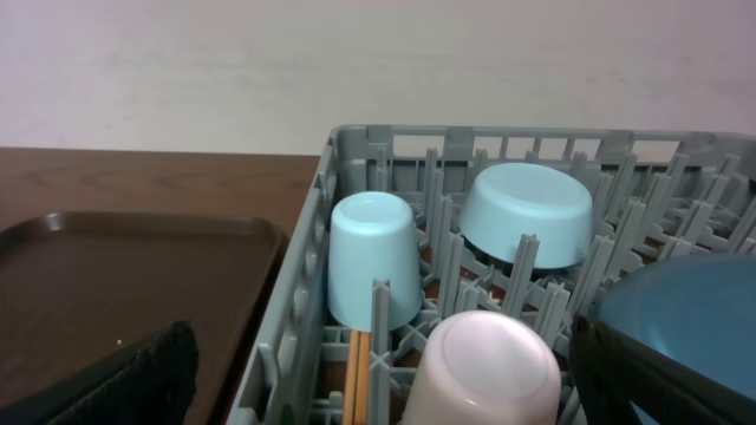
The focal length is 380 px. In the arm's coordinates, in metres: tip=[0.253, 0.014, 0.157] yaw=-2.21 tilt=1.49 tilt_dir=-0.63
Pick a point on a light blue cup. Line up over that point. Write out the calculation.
Light blue cup: at (372, 256)
Going straight down, the gripper lands: below the image
Offset right in the image: about -0.003 m
Offset up in the image: about 0.140 m
Image right, in the arm's axes = (cos(yaw), sin(yaw)) = (cos(-2.21), sin(-2.21)) = (-0.597, -0.803)
Image up, in the arm's axes = (-sin(yaw), cos(yaw)) = (0.803, -0.597)
Move = offset right * image right + offset up * image up = -0.003 * (-0.597, -0.803) + 0.140 * (0.803, -0.597) = (0.114, -0.081) m
Target = tip + move = (0.253, 0.014) + (0.114, -0.081) = (0.367, -0.067) m
Distance to move = sqrt(0.114^2 + (-0.081)^2) = 0.140 m
Already lined up (within 0.02 m)? 0.140 >= 0.02, so no
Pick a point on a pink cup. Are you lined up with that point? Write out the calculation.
Pink cup: at (490, 366)
Going straight down, the gripper lands: below the image
Offset right in the image: about 0.047 m
Offset up in the image: about 0.040 m
Image right, in the arm's axes = (cos(yaw), sin(yaw)) = (cos(-2.21), sin(-2.21)) = (-0.597, -0.803)
Image up, in the arm's axes = (-sin(yaw), cos(yaw)) = (0.803, -0.597)
Move = offset right * image right + offset up * image up = 0.047 * (-0.597, -0.803) + 0.040 * (0.803, -0.597) = (0.004, -0.062) m
Target = tip + move = (0.253, 0.014) + (0.004, -0.062) = (0.257, -0.048) m
Distance to move = sqrt(0.004^2 + (-0.062)^2) = 0.062 m
Lined up (within 0.02 m)? 0.062 >= 0.02, so no
